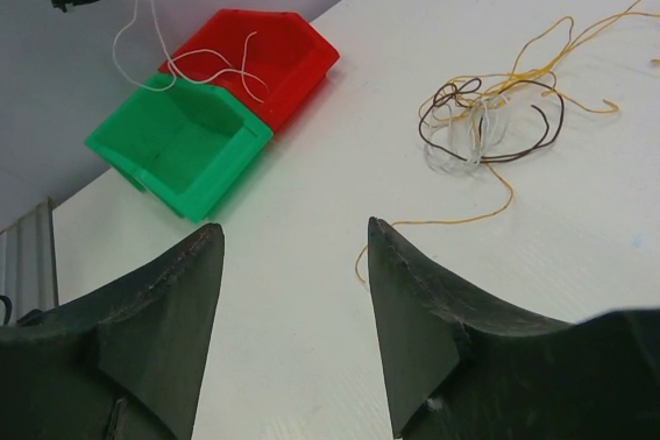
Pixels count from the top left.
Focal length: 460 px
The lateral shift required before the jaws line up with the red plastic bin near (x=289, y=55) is 1.8 centimetres left.
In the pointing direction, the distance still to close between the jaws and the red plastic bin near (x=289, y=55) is 38.4 centimetres.
